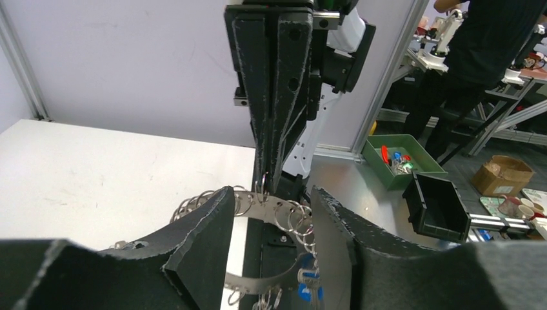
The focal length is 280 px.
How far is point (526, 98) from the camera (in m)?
2.47
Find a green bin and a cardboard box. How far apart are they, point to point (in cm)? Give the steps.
Green bin: pixel (401, 143), depth ~ 98.7 cm
Cardboard box: pixel (504, 174), depth ~ 211.7 cm
Gap across the image ~ 131.2 cm
Depth gap = 211.7 - 98.7 = 113.0 cm
Total distance = sqrt(gap across the image**2 + depth gap**2) = sqrt(131.2**2 + 113.0**2) = 173.2 cm
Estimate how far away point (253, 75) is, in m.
0.19
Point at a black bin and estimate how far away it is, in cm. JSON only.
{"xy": [439, 219], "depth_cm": 75.7}
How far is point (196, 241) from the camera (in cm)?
8.0
